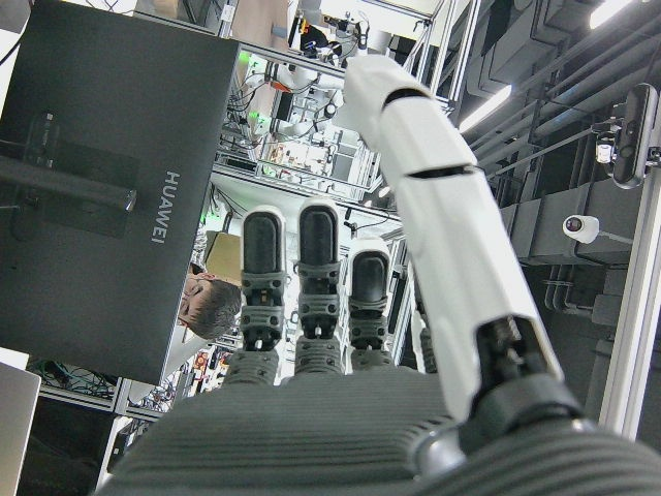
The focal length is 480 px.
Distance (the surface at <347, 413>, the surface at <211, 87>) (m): 0.68
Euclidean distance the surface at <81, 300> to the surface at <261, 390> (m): 0.68
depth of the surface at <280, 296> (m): 0.20
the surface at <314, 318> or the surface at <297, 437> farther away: surface at <314, 318>
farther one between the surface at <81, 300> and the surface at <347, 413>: surface at <81, 300>
